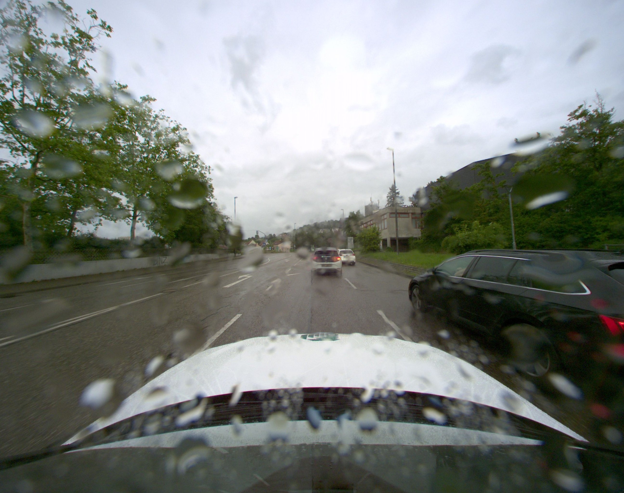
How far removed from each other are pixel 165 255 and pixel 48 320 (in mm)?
18993

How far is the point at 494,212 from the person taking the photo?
20.0 meters

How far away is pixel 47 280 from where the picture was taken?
12539 millimetres

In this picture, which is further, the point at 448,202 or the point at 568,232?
the point at 448,202

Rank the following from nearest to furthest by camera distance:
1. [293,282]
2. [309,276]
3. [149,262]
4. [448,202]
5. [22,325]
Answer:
1. [22,325]
2. [293,282]
3. [309,276]
4. [149,262]
5. [448,202]

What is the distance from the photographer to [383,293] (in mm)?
7609

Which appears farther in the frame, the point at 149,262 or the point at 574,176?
the point at 149,262

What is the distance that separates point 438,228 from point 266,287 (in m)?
22.7

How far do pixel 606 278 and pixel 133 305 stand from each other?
8938mm

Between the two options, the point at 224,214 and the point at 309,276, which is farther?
the point at 224,214

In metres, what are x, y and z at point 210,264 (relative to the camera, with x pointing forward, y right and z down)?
(25.49, -11.60, 2.04)

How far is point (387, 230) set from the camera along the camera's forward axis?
3747cm

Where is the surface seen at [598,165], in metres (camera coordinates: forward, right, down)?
(14.70, 17.75, -4.93)

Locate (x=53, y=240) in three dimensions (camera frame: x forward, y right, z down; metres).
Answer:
(20.04, -22.58, -0.36)

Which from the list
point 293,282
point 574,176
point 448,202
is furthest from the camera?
point 448,202

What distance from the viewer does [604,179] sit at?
44.7ft

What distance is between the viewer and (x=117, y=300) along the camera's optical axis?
24.1 ft

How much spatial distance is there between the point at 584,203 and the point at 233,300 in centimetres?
2234

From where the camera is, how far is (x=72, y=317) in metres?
5.48

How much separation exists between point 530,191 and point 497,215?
368 centimetres

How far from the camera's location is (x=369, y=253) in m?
27.8

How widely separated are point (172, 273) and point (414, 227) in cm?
3412

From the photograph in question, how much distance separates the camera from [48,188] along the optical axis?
21296mm
